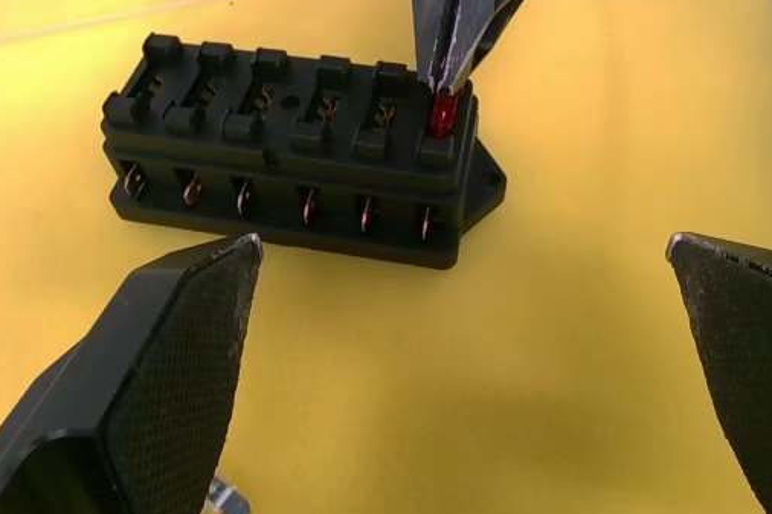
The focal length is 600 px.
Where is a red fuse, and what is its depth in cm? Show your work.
Pixel: (441, 115)
Edges: (438, 138), (448, 93)
Size in the image = sqrt((448 - 438)^2 + (138 - 93)^2) = 46 px
True size ≈ 1.1 cm
Depth = focal length * true size / size in the image = 600 * 1.1 / 46 = 14.3 cm
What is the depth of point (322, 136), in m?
0.140
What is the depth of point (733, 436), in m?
0.083
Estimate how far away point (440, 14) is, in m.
0.127
